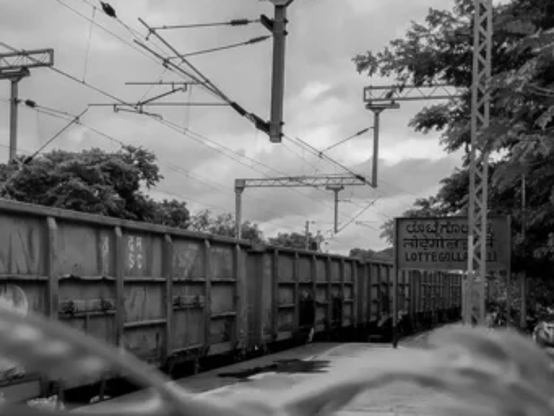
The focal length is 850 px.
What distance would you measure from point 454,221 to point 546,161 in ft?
25.9

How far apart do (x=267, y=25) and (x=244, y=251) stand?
4714mm

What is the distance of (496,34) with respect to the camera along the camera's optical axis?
41.5 feet

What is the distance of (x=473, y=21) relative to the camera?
12.9 m

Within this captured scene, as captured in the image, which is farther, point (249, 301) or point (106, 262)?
point (249, 301)

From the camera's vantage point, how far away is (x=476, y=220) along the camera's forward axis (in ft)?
45.3

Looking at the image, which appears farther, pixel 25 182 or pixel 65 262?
pixel 25 182

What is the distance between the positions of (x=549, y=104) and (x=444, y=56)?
8.53 metres

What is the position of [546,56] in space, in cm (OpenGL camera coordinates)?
(156, 88, -497)

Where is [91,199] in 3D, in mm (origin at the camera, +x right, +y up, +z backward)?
(-5915, 274, -27144)

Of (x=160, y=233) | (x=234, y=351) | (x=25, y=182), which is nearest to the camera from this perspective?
(x=160, y=233)

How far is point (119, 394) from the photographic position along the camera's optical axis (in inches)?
344

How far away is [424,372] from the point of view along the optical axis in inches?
10.6

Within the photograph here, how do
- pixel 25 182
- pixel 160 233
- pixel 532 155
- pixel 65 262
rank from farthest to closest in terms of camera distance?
1. pixel 25 182
2. pixel 160 233
3. pixel 65 262
4. pixel 532 155

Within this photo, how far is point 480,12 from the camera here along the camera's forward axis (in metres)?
12.2

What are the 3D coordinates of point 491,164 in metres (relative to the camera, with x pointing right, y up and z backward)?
(3.52, 0.70, -13.96)

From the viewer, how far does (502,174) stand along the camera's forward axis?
5.47 m

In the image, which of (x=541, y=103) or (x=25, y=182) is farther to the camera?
(x=25, y=182)

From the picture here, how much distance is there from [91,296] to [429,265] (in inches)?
269

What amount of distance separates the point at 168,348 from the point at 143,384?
33.2 ft

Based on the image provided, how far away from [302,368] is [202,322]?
5.02 ft

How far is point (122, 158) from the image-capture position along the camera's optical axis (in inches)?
1164

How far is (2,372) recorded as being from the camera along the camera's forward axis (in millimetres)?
6357
